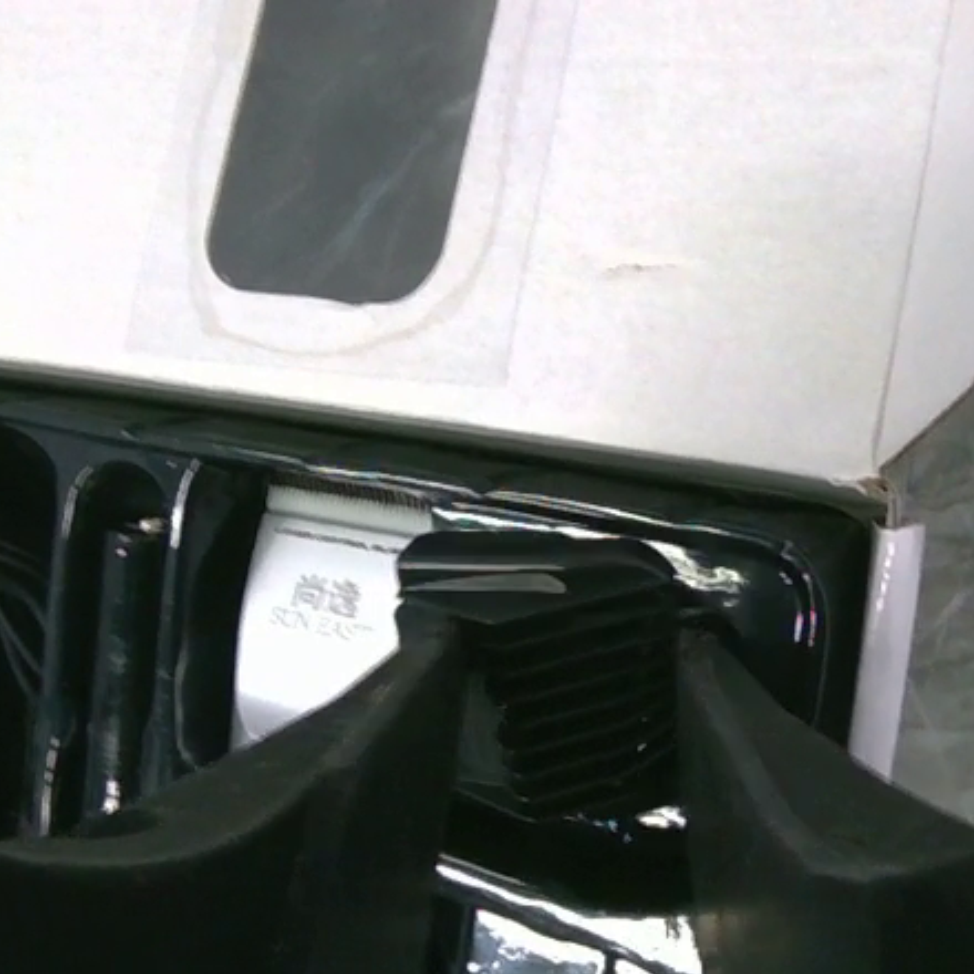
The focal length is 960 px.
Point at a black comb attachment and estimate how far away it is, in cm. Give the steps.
Pixel: (567, 607)
Endpoints: (542, 532), (542, 817)
Apparent span = 817 - 532 = 285 px
Actual span: about 4.5 cm
Depth = focal length * actual span / apparent span = 960 * 4.5 / 285 = 15.2 cm
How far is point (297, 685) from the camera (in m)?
0.17
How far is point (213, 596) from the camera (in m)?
0.18
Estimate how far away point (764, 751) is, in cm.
9.3
